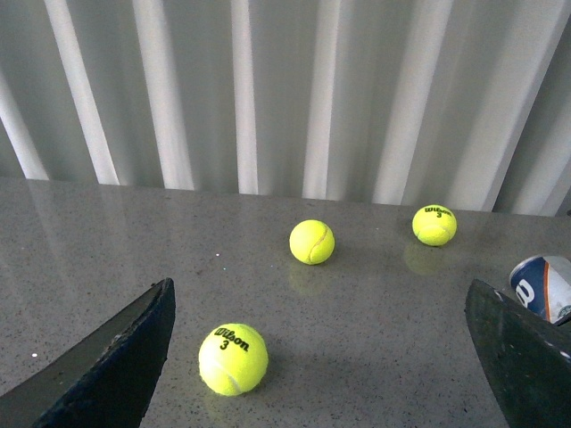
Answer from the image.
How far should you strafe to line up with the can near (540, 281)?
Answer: right 0.301 metres
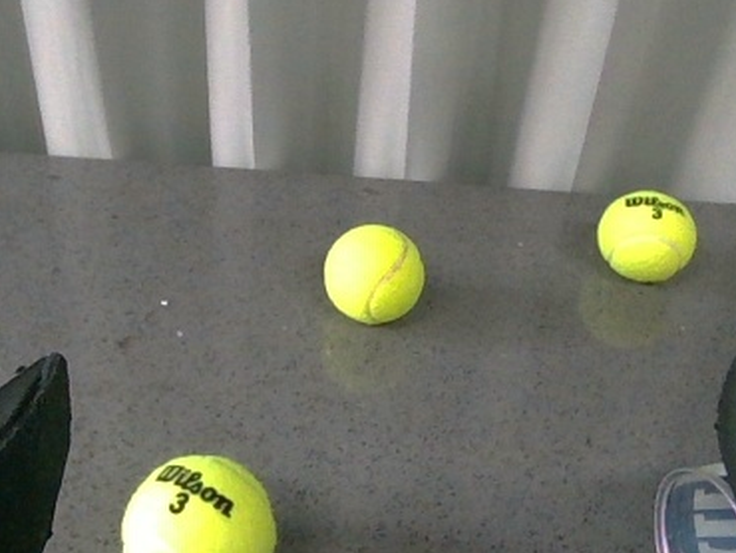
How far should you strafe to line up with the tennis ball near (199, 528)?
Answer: left 0.057 metres
